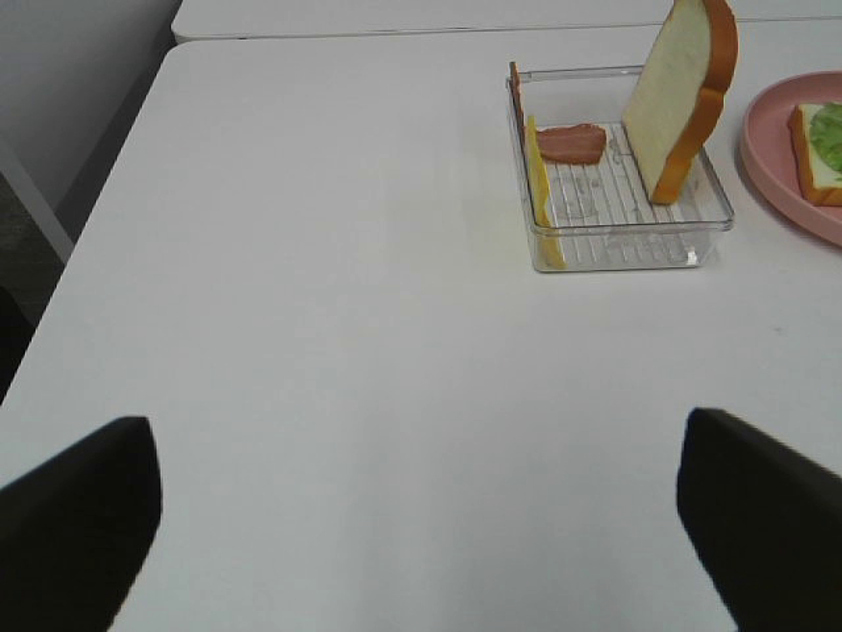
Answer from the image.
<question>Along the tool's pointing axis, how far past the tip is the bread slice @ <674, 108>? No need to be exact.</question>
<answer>15 in</answer>
